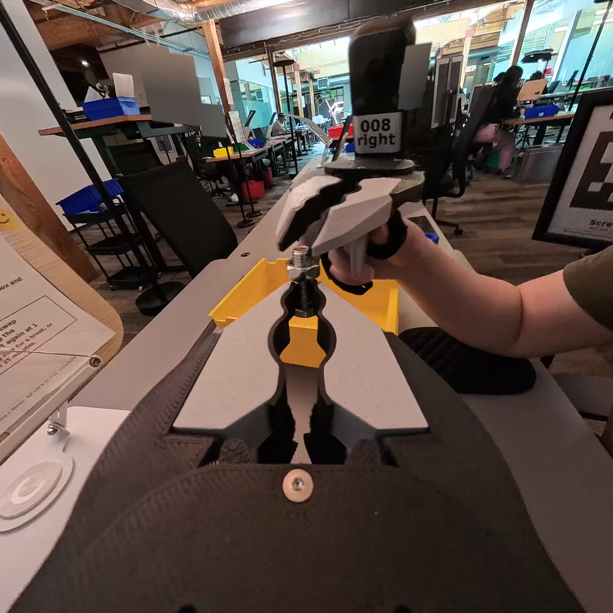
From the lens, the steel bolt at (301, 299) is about 13.2 cm away.
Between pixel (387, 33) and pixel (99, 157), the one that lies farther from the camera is pixel (99, 157).
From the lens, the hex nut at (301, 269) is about 12.5 cm away.
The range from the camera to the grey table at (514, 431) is 31.6 cm.
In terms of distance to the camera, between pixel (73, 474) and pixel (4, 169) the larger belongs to pixel (4, 169).
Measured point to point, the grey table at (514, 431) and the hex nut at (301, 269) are 36.5 cm apart.
